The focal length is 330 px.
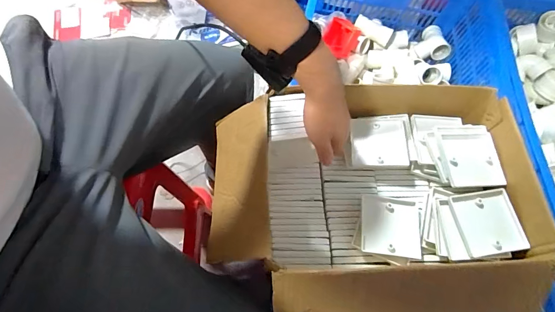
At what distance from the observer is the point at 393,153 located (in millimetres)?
515

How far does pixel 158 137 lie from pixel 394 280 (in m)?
0.417

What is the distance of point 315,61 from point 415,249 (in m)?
0.303

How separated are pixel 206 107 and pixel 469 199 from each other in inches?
17.09

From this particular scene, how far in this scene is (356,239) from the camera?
48.6 cm

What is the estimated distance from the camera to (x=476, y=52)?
0.928 m

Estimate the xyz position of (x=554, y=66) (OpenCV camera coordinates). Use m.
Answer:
(0.681, -0.220, 0.821)

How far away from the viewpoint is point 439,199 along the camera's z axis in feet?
1.585

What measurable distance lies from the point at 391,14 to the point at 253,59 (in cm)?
78.2

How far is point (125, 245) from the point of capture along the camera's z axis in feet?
1.304

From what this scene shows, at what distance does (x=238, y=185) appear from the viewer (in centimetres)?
46.1

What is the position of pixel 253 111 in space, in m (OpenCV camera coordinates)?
(-0.034, -0.064, 0.476)

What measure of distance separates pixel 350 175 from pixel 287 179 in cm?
10.1

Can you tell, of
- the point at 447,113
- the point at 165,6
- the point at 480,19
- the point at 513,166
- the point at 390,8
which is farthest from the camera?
the point at 165,6

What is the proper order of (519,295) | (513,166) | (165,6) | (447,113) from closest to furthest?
(519,295) → (513,166) → (447,113) → (165,6)

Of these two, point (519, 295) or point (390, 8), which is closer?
point (519, 295)

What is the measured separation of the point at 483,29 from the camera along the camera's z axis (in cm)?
91.1

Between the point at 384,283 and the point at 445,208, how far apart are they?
0.164 m

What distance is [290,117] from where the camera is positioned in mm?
471

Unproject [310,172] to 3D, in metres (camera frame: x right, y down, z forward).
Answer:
(0.053, 0.026, 0.527)

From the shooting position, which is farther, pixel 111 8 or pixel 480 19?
pixel 111 8

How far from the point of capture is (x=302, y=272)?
377mm

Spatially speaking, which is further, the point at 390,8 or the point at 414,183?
the point at 390,8
